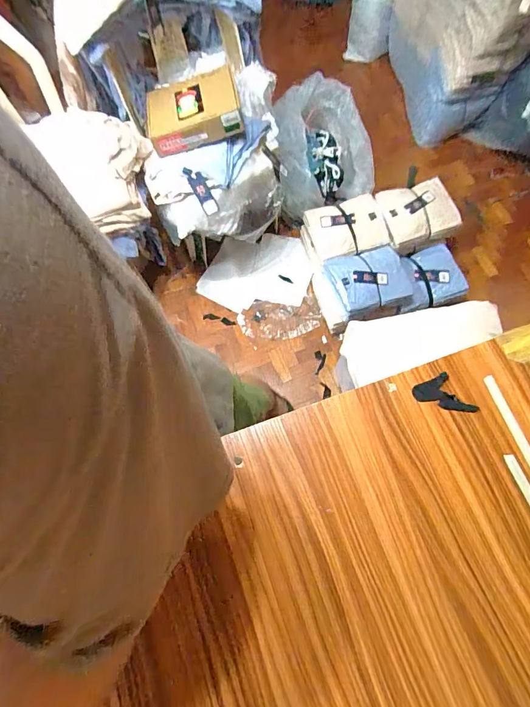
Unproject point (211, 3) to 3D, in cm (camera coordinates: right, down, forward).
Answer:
(-14.4, -93.6, 103.9)

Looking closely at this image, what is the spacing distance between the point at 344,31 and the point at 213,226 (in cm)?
129.8

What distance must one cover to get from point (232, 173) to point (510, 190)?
1152mm

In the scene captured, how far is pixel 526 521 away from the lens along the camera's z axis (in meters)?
0.433

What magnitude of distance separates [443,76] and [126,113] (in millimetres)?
1164

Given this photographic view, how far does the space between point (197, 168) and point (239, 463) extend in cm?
97.0

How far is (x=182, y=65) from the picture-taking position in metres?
1.176

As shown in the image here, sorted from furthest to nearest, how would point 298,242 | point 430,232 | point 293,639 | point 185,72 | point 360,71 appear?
point 360,71 > point 298,242 > point 430,232 > point 185,72 > point 293,639

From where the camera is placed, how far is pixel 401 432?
1.601ft

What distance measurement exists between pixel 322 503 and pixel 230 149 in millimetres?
1035

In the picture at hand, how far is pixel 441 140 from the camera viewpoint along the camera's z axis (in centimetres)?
164.6

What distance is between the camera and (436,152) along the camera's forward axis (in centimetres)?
165.1

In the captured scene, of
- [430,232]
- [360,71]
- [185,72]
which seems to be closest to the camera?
[185,72]

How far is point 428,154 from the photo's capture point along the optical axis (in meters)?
1.668

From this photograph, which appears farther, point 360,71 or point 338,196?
point 360,71

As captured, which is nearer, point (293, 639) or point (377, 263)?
point (293, 639)

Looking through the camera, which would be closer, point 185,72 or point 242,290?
point 185,72

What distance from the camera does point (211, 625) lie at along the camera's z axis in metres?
0.434

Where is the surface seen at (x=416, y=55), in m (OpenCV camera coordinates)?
(0.611, -1.204, 1.569)

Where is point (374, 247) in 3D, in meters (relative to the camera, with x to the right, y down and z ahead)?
(0.380, -0.367, 1.350)

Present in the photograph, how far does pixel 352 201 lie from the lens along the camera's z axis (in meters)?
1.398

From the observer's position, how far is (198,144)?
1.122 meters

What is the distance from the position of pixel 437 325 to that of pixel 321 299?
0.480 metres
